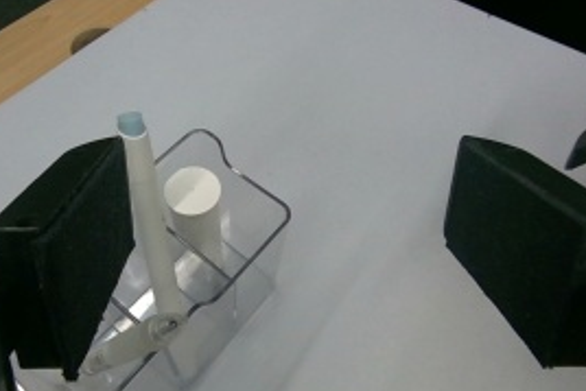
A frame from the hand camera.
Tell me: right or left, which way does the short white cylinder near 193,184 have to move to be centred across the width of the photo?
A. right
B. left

A

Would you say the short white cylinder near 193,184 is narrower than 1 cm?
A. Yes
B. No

B

